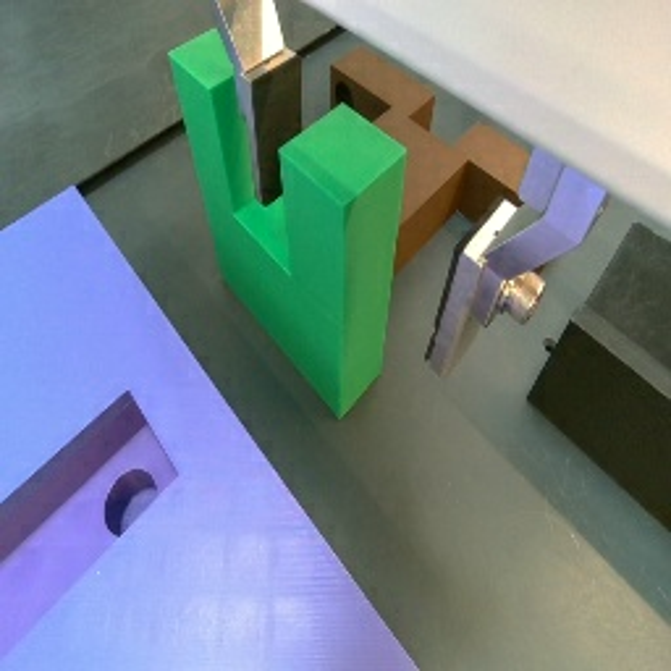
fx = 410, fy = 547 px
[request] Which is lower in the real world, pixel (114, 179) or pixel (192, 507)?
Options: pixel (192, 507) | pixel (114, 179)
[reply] pixel (114, 179)
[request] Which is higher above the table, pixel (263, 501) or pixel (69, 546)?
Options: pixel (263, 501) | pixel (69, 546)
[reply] pixel (263, 501)
